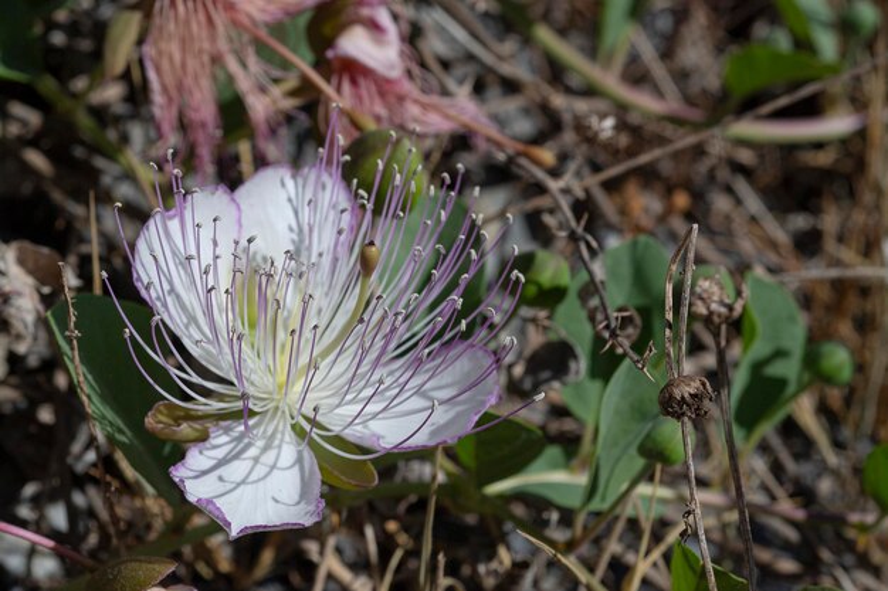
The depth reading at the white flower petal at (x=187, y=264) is 285 mm.
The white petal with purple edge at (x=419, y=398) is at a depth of 286 mm.
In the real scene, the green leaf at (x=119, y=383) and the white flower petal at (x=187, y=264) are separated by 23 mm, point to point.
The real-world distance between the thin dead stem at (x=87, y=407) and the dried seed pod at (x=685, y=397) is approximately 98 mm.
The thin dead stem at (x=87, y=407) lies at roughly 284 mm from the camera.
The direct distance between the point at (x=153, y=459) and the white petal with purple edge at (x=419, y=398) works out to 46 mm.
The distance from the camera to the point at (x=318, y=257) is 297 mm.
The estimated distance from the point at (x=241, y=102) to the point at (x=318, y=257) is 69 mm.
